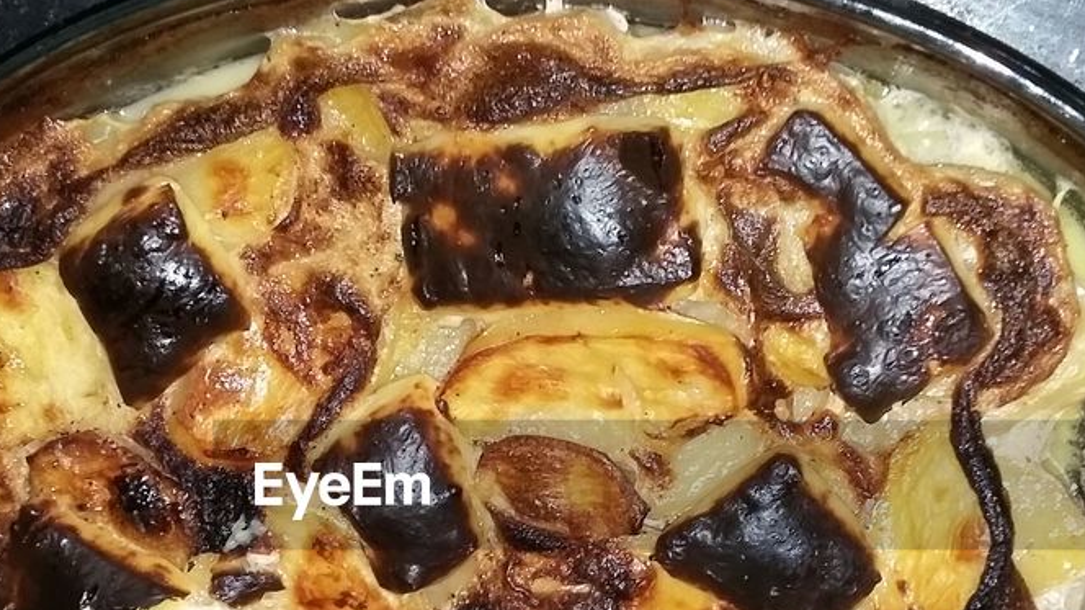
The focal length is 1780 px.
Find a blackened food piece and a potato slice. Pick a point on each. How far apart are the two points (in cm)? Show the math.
Blackened food piece: pixel (546, 223), depth ≈ 36.5 cm
Potato slice: pixel (593, 373), depth ≈ 38.1 cm
Offset across the image ≈ 3.2 cm
Depth offset = 38.1 - 36.5 = 1.6 cm
Distance = √(offset across the image² + depth offset²) = √(3.2² + 1.6²) = 3.6 cm
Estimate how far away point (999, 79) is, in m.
0.377
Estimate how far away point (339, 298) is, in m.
0.389
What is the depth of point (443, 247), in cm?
37.4
